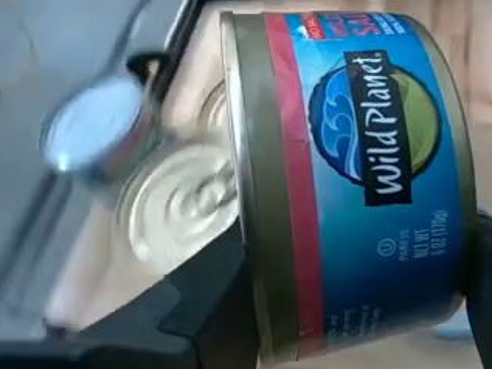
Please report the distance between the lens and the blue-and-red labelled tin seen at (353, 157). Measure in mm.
85 millimeters.
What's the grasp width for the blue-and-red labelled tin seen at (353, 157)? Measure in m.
Somewhere near 0.042 meters.
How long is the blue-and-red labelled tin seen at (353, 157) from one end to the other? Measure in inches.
Around 2.5 inches, longest side.
